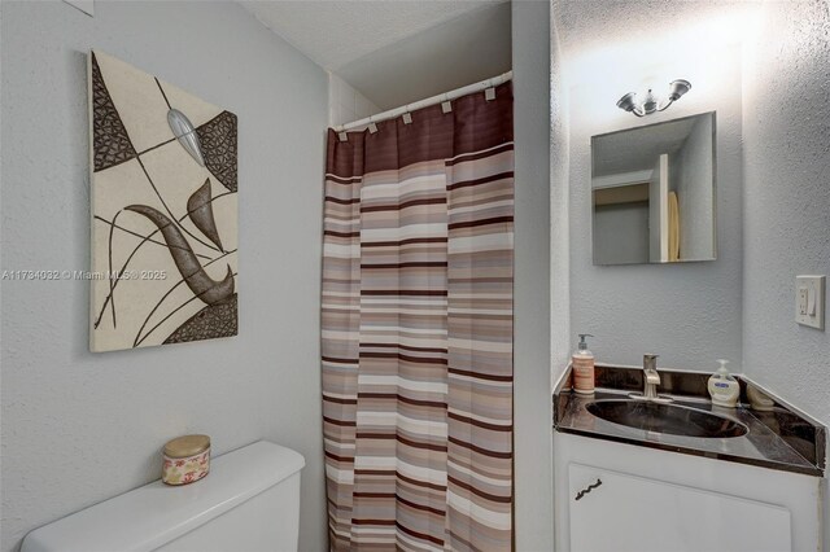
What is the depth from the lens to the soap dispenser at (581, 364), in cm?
136.6
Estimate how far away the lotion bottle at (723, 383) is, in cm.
123.3
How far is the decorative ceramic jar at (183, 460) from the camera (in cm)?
95.8
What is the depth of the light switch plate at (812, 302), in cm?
85.6
